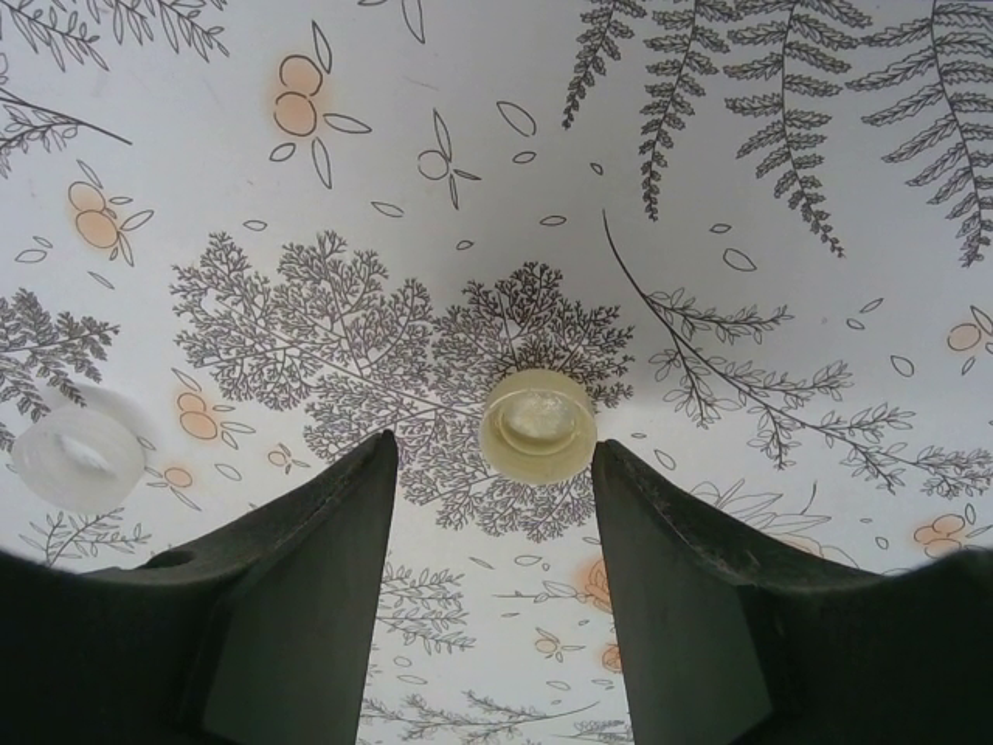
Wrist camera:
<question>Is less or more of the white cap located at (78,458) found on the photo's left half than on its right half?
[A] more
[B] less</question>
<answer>A</answer>
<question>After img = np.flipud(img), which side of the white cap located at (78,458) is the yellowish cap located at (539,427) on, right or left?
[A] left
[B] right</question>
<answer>B</answer>
